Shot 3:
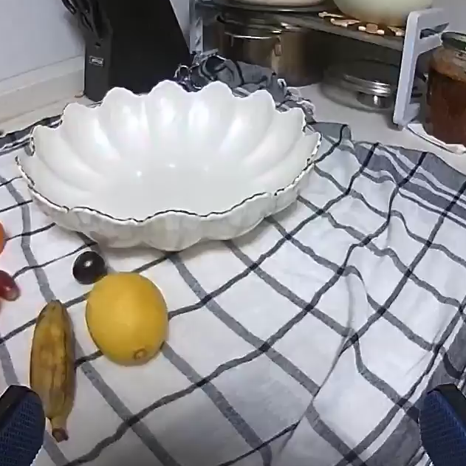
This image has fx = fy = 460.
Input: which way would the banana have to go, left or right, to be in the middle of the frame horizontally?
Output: Right
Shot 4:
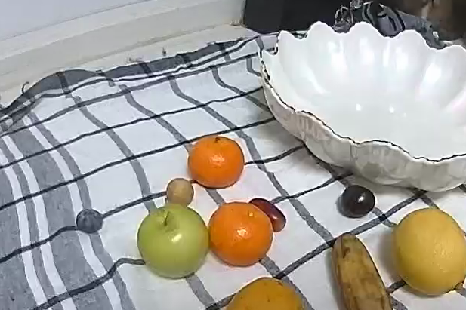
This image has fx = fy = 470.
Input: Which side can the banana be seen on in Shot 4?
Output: Right
